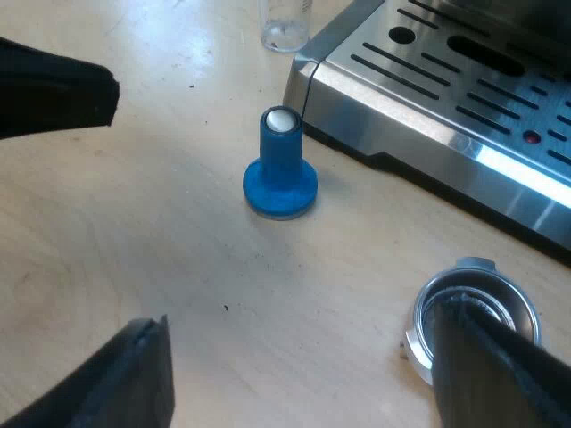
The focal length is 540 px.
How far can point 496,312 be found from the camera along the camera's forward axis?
0.910 ft

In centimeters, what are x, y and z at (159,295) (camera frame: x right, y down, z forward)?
(-8.1, 4.4, 33.1)

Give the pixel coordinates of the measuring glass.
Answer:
[285,22]

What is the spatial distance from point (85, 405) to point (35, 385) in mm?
255

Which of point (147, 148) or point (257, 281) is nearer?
point (257, 281)

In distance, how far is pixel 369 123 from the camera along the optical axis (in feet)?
1.17

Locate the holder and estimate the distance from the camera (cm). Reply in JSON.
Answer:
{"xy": [473, 279], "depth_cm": 27.2}

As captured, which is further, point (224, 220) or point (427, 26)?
point (427, 26)

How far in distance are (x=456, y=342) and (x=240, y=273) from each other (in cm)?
24.5

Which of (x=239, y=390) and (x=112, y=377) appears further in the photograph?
(x=239, y=390)

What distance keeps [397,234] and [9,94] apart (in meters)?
0.25

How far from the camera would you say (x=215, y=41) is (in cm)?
46.1

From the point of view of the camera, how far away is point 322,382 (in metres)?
0.30

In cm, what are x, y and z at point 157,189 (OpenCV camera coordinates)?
(-9.3, -2.3, 37.4)

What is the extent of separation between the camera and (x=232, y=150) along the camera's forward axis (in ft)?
1.30

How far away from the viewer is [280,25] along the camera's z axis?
1.427ft

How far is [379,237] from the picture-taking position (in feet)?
1.18

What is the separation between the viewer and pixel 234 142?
0.40 m

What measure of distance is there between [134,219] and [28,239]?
66mm
